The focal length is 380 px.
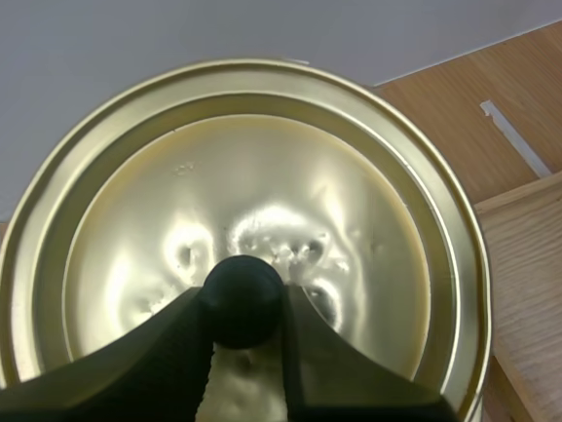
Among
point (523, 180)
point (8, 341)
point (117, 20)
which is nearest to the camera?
point (8, 341)

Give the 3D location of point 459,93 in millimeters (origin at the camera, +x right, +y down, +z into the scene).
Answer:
(169, -112, 353)

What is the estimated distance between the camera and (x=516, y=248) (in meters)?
0.276

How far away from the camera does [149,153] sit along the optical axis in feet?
0.506

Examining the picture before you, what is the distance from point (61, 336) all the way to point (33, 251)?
0.033m

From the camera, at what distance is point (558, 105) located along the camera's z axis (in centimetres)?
33.9

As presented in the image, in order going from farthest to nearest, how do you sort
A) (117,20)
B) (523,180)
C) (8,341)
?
1. (523,180)
2. (117,20)
3. (8,341)

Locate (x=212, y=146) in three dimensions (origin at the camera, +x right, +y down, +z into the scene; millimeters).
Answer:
(-28, -26, 155)

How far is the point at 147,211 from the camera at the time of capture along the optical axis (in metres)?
0.151

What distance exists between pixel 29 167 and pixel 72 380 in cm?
28.2

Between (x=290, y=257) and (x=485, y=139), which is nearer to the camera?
(x=290, y=257)

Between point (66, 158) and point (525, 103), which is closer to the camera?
point (66, 158)

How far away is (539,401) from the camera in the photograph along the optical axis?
0.766 ft

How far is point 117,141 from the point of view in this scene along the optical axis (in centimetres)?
14.8

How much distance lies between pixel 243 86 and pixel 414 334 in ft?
0.386

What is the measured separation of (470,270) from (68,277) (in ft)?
0.495

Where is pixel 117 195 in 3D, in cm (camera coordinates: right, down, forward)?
(-6.5, -0.6, 15.1)

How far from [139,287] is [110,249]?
0.76 inches

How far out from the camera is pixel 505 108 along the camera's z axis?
1.122 feet

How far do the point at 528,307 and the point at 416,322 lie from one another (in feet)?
0.549

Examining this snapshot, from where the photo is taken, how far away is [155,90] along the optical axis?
0.493 ft

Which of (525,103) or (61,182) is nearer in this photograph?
(61,182)

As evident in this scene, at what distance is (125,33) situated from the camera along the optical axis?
222 millimetres
